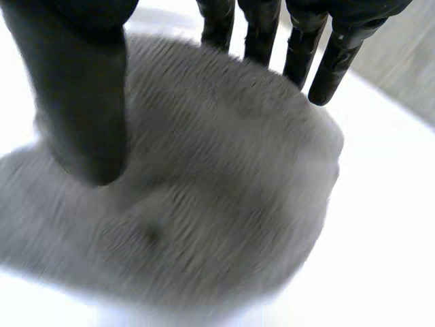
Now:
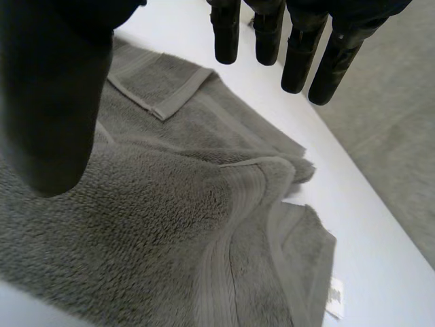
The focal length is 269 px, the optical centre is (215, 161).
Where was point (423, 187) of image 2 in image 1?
out of view
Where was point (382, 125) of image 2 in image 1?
[405, 48]
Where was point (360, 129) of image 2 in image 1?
[383, 60]
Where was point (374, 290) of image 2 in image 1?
out of view
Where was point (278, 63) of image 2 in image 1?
[279, 21]
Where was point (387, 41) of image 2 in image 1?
out of view
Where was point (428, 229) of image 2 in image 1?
out of view
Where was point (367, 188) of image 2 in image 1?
[406, 114]
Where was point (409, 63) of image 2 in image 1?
out of view
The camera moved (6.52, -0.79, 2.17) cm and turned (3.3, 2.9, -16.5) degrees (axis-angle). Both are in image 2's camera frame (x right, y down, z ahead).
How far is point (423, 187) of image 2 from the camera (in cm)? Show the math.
Match in image 1: out of view, so can't triangulate
Depth by eye: about 54.5 cm
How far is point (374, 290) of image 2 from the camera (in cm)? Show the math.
Match in image 1: out of view, so can't triangulate
Depth by eye: about 42.2 cm
